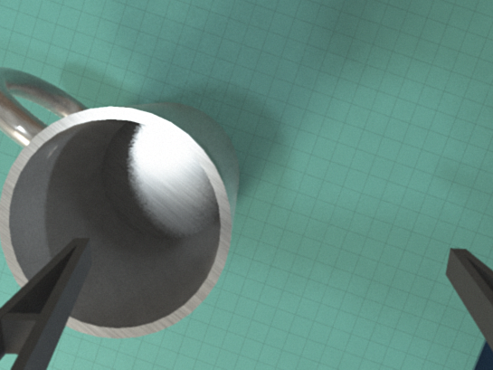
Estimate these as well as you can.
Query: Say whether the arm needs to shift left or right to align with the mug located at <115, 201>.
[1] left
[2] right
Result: [1] left
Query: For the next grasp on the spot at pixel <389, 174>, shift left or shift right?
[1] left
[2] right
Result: [2] right
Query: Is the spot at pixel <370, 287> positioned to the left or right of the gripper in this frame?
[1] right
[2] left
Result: [1] right
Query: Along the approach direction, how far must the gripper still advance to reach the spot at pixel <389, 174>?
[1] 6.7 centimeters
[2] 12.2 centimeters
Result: [2] 12.2 centimeters
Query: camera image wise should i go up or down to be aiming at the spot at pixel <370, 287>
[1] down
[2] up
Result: [1] down
